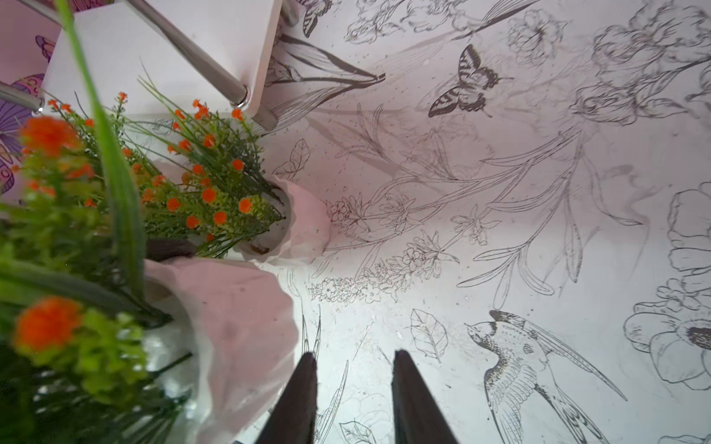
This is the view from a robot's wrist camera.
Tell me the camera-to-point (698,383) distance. About 23.1 centimetres
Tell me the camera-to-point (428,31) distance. About 35.1 centimetres
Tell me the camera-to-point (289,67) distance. About 41.7 centimetres
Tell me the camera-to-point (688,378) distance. About 23.3 centimetres
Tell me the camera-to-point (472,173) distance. About 30.9 centimetres
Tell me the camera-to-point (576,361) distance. About 25.8 centimetres
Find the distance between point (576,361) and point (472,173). About 17.8 centimetres
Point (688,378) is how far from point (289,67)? About 51.1 centimetres
